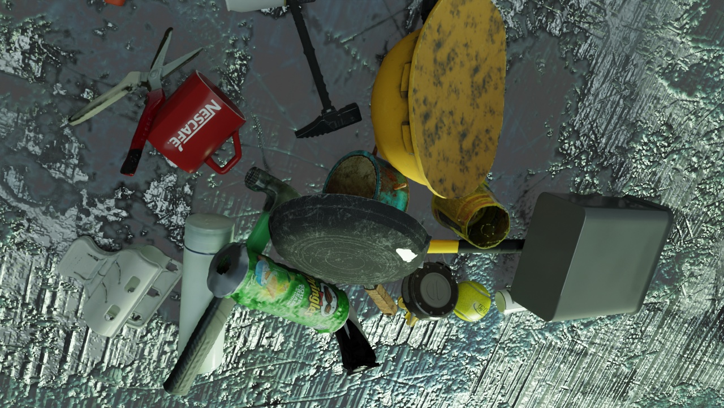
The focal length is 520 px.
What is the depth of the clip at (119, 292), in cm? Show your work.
Edges: (57, 270), (182, 270)
Actual size parallel to the image plane ≈ 16.9 cm
Apparent size = 182 − 57 = 125 px
Depth = focal length × actual size ÷ apparent size = 520 × 16.9 ÷ 125 = 70.3 cm
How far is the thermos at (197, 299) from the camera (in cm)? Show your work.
Edges: (213, 214), (198, 373)
Actual size parallel to the image plane ≈ 22.8 cm
Apparent size = √((213 − 198)² + (373 − 214)²) = 160 px
Depth = focal length × actual size ÷ apparent size = 520 × 22.8 ÷ 160 = 74.1 cm
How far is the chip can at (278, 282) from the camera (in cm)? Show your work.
Edges: (210, 264), (349, 312)
Actual size parallel to the image plane ≈ 20.0 cm
Apparent size = √((349 − 210)² + (312 − 264)²) = 147 px
Depth = focal length × actual size ÷ apparent size = 520 × 20.0 ÷ 147 = 70.7 cm
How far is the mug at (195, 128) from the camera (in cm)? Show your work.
Edges: (166, 98), (235, 165)
Actual size parallel to the image plane ≈ 12.1 cm
Apparent size = √((235 − 166)² + (165 − 98)²) = 96 px
Depth = focal length × actual size ÷ apparent size = 520 × 12.1 ÷ 96 = 65.5 cm
